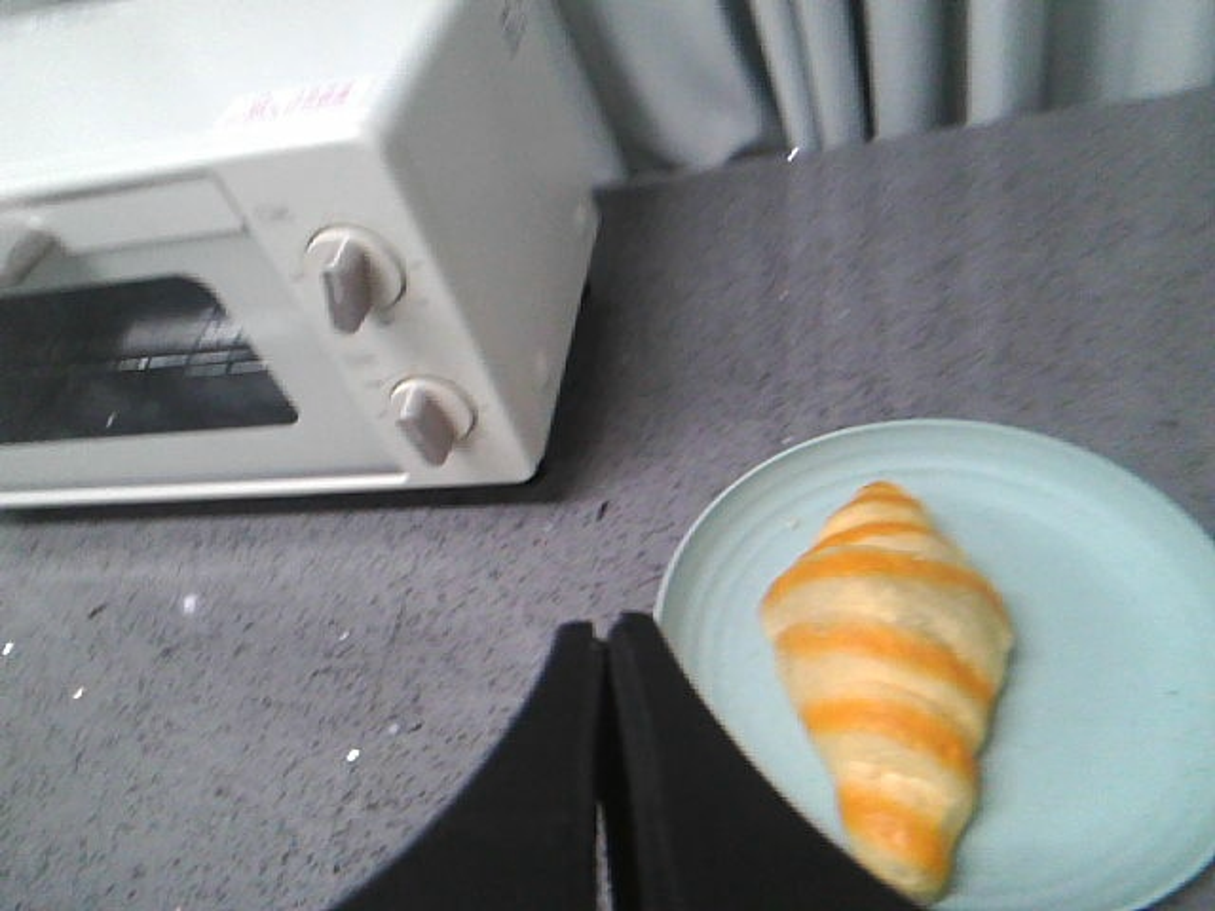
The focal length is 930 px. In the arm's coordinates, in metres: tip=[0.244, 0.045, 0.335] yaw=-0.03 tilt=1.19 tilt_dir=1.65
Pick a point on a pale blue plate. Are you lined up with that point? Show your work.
Pale blue plate: at (1094, 820)
Going straight down, the gripper lands: below the image
Error right in the image: about 0.090 m
Error up in the image: about 0.062 m
Image right, in the arm's axes = (cos(yaw), sin(yaw)) = (cos(-0.03), sin(-0.03)) = (1.000, -0.030)
Image up, in the arm's axes = (-sin(yaw), cos(yaw)) = (0.030, 1.000)
Move = error right * image right + error up * image up = 0.090 * (1.000, -0.030) + 0.062 * (0.030, 1.000) = (0.092, 0.059) m
Goal = tip + move = (0.244, 0.045) + (0.092, 0.059) = (0.336, 0.104) m
Distance to move = sqrt(0.092^2 + 0.059^2) = 0.109 m
Lined up (within 0.02 m)? 0.109 >= 0.02, so no
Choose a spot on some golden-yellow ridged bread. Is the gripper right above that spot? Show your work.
Golden-yellow ridged bread: at (887, 631)
Going straight down, the gripper lands: below the image
Error right in the image: about 0.044 m
Error up in the image: about 0.111 m
Image right, in the arm's axes = (cos(yaw), sin(yaw)) = (cos(-0.03), sin(-0.03)) = (1.000, -0.030)
Image up, in the arm's axes = (-sin(yaw), cos(yaw)) = (0.030, 1.000)
Move = error right * image right + error up * image up = 0.044 * (1.000, -0.030) + 0.111 * (0.030, 1.000) = (0.047, 0.110) m
Goal = tip + move = (0.244, 0.045) + (0.047, 0.110) = (0.291, 0.155) m
Distance to move = sqrt(0.047^2 + 0.110^2) = 0.120 m
Lined up (within 0.02 m)? 0.120 >= 0.02, so no
